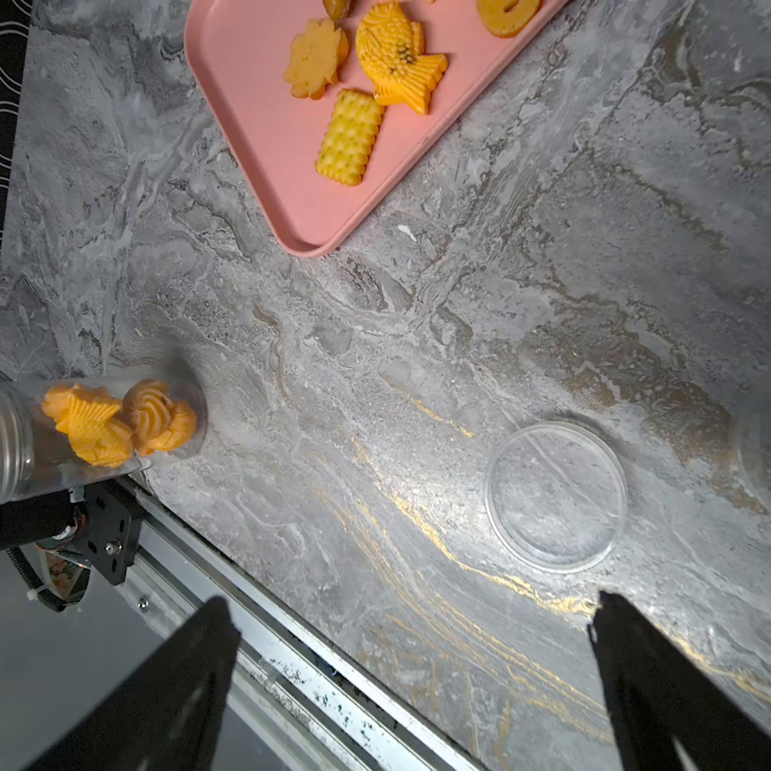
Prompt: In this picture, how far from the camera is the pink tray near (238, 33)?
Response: approx. 31 centimeters

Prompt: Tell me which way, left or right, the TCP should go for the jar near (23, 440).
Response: left

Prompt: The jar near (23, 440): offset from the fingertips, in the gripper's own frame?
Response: left 22 centimeters; down 5 centimeters; forward 13 centimeters

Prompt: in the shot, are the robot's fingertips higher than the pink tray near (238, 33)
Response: no

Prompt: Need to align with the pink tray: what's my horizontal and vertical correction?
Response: left 13 centimeters; up 16 centimeters

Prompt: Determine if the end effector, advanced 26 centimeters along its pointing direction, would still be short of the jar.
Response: no

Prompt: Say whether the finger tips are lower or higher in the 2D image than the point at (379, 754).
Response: higher

